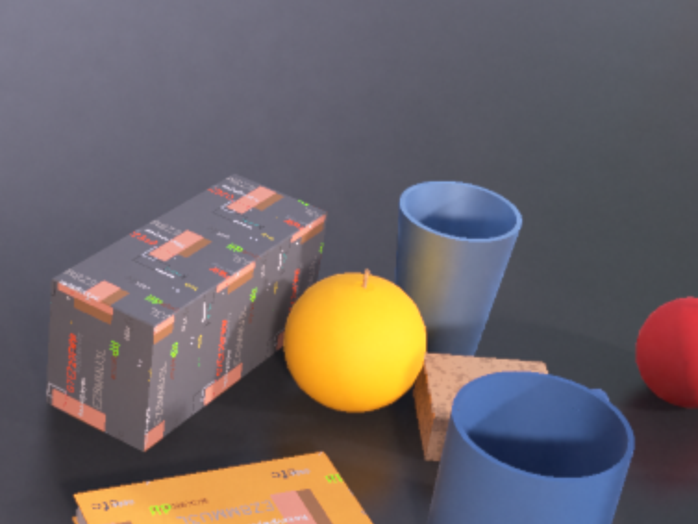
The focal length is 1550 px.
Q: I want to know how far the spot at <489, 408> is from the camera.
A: approx. 781 millimeters
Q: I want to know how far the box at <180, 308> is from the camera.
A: approx. 795 millimeters
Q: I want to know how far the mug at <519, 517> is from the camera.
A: approx. 714 millimeters
